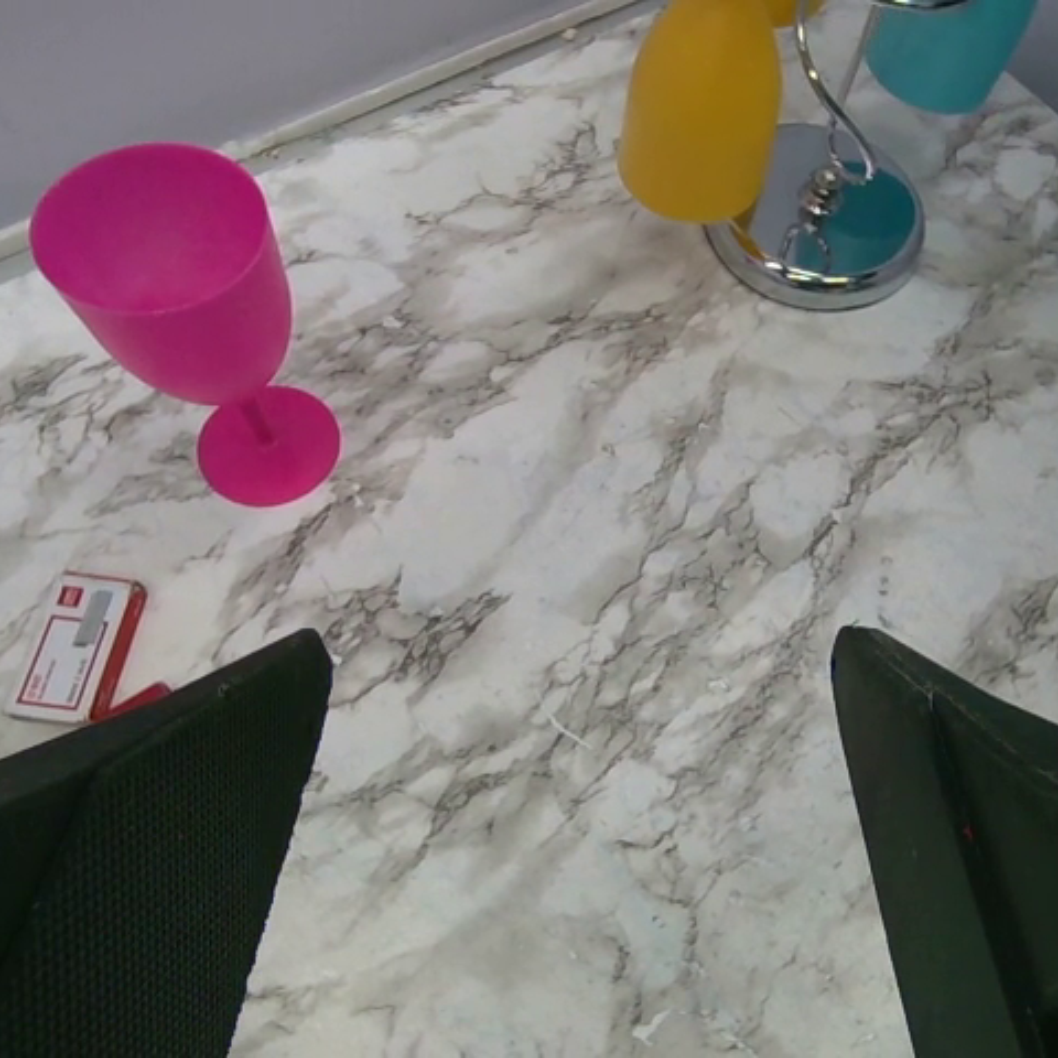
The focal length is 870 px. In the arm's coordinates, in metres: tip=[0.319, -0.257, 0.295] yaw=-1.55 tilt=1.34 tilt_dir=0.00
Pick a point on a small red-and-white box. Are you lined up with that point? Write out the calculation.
Small red-and-white box: at (93, 616)
Going straight down, the gripper lands at: (551, 848)
Error right in the image ≈ -0.220 m
Error up in the image ≈ 0.101 m
Image right, in the arm's axes = (cos(yaw), sin(yaw)) = (cos(-1.55), sin(-1.55)) = (0.021, -1.000)
Image up, in the arm's axes = (-sin(yaw), cos(yaw)) = (1.000, 0.021)
Move = error right * image right + error up * image up = -0.220 * (0.021, -1.000) + 0.101 * (1.000, 0.021) = (0.096, 0.222) m
Target = tip + move = (0.319, -0.257) + (0.096, 0.222) = (0.415, -0.035) m
Length of the move = sqrt(0.096^2 + 0.222^2) = 0.242 m
Lined up (within 0.02 m)? 0.242 >= 0.02, so no
